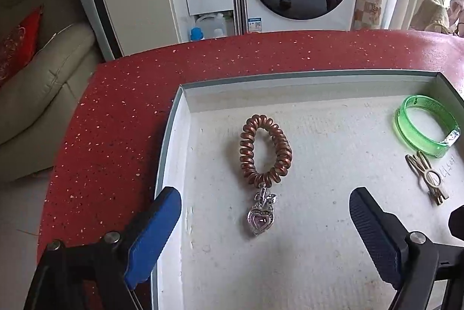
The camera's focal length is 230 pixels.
* **the heart charm est. width:** 1.6 centimetres
